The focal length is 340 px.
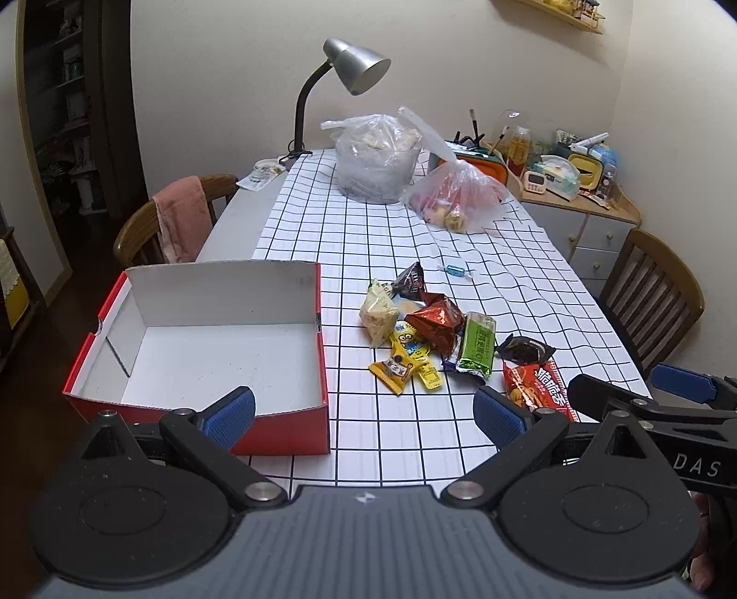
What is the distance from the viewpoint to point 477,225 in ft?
2.423

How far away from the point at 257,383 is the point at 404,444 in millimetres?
195

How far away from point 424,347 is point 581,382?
1.074 feet

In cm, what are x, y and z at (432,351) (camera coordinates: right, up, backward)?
(9.5, -6.2, -47.8)

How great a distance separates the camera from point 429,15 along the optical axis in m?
0.796

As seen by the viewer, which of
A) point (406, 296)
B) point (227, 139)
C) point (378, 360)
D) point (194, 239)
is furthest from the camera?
point (227, 139)

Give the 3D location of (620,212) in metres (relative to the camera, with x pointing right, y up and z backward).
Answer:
(0.967, 0.359, -1.001)

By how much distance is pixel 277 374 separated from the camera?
1.398 feet

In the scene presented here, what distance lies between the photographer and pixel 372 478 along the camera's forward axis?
1.105 ft

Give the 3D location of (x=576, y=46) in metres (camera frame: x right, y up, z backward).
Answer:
(0.793, 0.977, -0.823)

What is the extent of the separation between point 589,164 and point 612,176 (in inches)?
4.79

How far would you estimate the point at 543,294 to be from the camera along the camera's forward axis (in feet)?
1.974

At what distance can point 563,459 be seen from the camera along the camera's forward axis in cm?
8.1

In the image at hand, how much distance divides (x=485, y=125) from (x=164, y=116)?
1143 mm

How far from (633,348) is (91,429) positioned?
1382mm

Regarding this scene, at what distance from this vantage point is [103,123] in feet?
5.711

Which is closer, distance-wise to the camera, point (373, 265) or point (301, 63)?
point (373, 265)

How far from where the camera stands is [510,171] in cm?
93.9

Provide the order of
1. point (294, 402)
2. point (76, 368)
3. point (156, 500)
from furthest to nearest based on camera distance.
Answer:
1. point (294, 402)
2. point (76, 368)
3. point (156, 500)

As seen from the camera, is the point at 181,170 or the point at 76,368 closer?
the point at 76,368

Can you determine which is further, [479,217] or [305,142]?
[305,142]

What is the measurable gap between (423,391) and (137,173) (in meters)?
3.100

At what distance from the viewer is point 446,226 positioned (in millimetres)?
742
